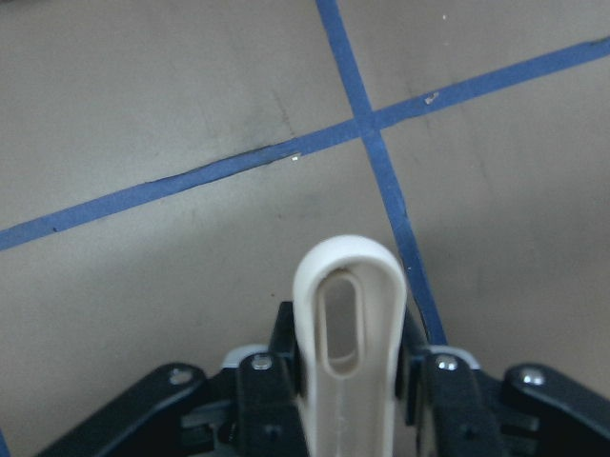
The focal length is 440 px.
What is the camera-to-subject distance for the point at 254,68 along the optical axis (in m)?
0.22

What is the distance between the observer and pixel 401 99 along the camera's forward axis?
222 millimetres

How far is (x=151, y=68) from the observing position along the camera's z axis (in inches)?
8.79

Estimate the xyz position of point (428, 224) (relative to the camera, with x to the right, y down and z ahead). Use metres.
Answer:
(0.060, -0.002, 0.223)

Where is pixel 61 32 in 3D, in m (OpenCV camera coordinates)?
(-0.126, -0.099, 0.223)

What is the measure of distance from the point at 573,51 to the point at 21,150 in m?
0.28

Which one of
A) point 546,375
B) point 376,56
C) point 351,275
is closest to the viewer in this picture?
point 546,375

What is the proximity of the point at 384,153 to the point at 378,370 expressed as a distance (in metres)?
0.12

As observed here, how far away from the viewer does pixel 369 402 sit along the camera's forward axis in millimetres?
151

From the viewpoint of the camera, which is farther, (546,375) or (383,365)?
(383,365)

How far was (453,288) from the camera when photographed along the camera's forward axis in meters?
0.22

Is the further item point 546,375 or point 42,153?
point 42,153

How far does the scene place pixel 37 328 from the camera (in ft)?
0.73

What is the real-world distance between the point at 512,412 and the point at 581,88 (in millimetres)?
188

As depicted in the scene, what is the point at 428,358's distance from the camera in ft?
0.36

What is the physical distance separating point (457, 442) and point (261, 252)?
0.15m

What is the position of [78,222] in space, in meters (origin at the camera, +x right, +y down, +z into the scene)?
(-0.117, -0.003, 0.223)

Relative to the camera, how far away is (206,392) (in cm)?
10.5

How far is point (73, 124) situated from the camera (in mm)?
223

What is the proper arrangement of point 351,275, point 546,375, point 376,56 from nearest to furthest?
point 546,375 < point 351,275 < point 376,56

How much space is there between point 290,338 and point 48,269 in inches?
6.28

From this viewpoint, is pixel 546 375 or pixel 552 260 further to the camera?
pixel 552 260

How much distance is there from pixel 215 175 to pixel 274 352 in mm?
131
